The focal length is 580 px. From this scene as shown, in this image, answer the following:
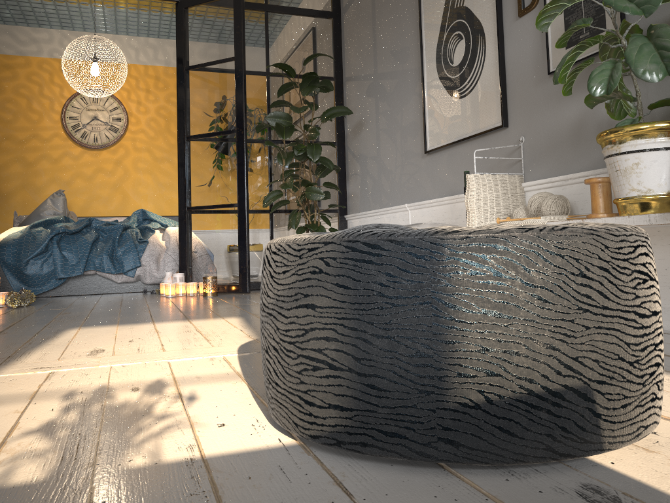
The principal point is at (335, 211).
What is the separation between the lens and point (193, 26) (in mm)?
4552

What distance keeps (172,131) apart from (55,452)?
6.54 metres

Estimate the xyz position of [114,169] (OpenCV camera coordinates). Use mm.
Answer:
(-2624, -498, 6879)

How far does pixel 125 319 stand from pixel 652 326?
98.1 inches

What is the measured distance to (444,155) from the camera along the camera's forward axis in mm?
3439

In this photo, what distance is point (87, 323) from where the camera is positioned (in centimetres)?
274

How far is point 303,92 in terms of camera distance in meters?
4.21

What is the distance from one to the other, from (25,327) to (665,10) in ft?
9.57

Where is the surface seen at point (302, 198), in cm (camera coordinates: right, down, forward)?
(-24, -10, 435)

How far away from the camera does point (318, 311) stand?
34.3 inches

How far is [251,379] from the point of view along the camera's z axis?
4.70 feet

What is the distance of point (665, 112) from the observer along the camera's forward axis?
79.7 inches

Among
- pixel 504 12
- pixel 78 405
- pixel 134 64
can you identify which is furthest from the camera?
pixel 134 64

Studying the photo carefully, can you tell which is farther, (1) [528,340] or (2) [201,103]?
(2) [201,103]

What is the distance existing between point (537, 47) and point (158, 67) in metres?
5.55

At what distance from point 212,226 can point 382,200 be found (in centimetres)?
129

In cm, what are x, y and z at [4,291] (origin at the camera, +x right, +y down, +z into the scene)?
(-258, 62, 451)

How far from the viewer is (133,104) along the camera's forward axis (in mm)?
7005

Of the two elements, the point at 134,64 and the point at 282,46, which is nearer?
the point at 282,46

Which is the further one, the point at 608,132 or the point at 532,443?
the point at 608,132

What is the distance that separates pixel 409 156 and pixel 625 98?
199cm

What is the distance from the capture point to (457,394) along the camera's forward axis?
0.78 m

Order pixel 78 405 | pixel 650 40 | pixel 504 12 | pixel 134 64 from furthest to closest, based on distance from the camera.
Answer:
pixel 134 64, pixel 504 12, pixel 650 40, pixel 78 405
